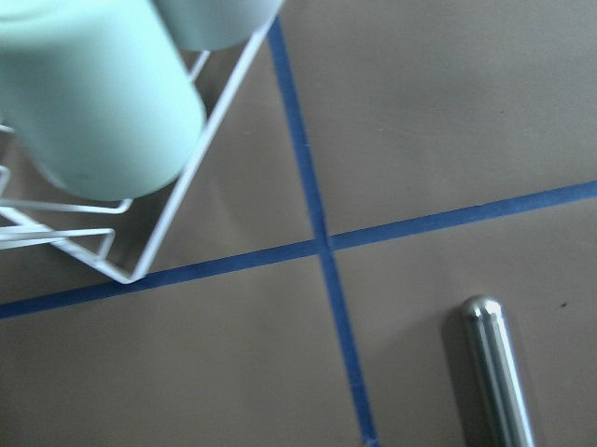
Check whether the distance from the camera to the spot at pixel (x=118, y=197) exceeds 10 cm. yes
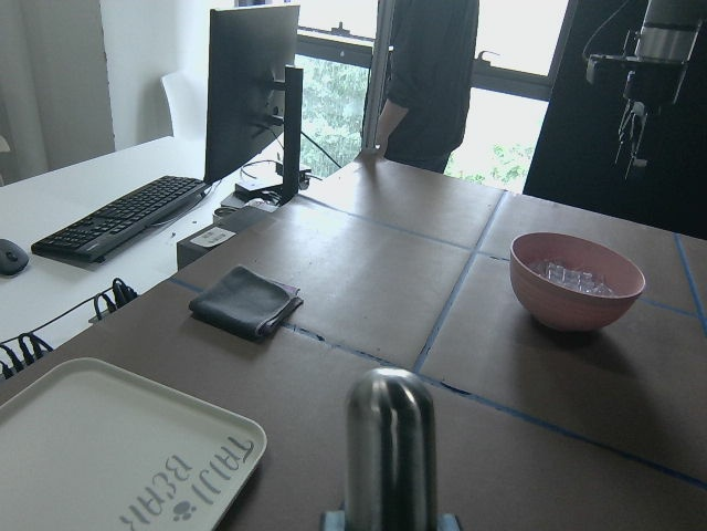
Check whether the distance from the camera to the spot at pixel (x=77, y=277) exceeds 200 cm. no
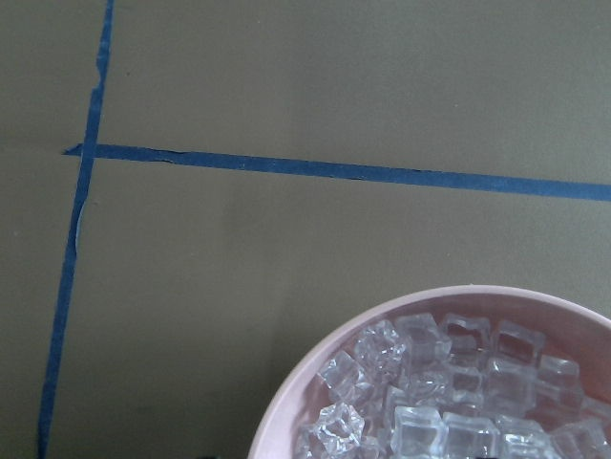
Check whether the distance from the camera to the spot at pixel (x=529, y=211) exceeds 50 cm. no
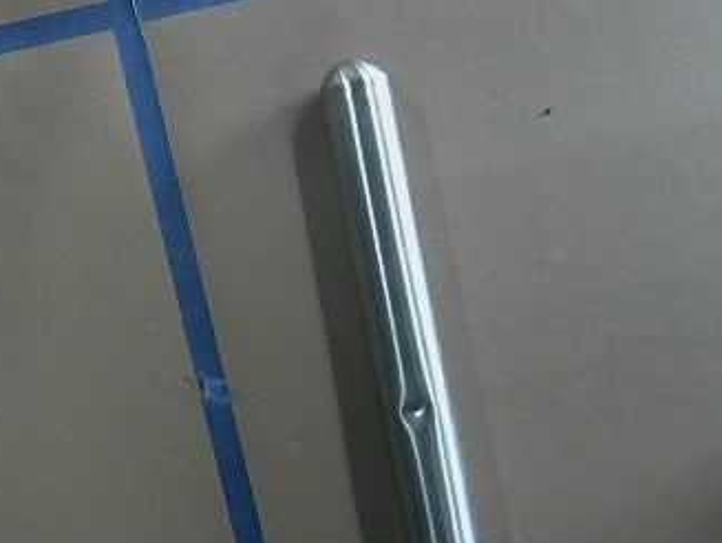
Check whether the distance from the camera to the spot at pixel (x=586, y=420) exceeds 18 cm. yes
